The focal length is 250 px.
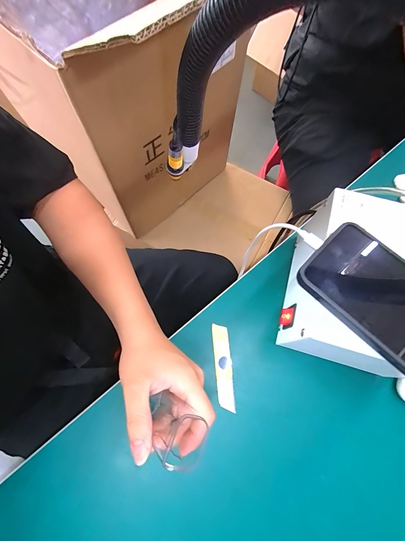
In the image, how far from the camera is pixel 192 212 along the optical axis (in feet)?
2.474

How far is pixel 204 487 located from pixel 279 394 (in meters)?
0.176

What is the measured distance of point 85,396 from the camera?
396 millimetres

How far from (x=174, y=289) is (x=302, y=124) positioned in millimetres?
518

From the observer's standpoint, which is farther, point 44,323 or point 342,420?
point 44,323

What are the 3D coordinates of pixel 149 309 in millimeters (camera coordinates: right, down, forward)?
(-64, 47, 295)

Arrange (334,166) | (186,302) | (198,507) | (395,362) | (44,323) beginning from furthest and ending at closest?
(334,166), (186,302), (44,323), (198,507), (395,362)

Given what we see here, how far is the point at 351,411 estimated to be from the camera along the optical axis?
0.318 meters

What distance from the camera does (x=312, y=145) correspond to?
616 millimetres

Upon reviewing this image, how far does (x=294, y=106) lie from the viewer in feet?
2.153

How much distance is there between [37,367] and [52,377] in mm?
27

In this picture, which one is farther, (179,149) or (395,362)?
(179,149)

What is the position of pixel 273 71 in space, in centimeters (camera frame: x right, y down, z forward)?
(31.9, -90.3, 119.3)

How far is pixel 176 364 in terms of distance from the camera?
0.228 metres

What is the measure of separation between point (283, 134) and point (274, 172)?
52.8 cm

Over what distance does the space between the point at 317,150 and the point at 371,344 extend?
55.7 cm

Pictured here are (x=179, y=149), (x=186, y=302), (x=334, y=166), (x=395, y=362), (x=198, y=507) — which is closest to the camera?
(x=395, y=362)

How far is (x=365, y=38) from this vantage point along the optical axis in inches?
18.94

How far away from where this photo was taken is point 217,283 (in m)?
0.514

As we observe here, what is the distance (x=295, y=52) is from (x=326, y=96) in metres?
0.189

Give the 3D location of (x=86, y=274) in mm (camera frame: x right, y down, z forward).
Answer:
(-137, 6, 290)

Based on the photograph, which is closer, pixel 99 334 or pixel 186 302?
pixel 99 334

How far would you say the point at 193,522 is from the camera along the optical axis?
0.327m
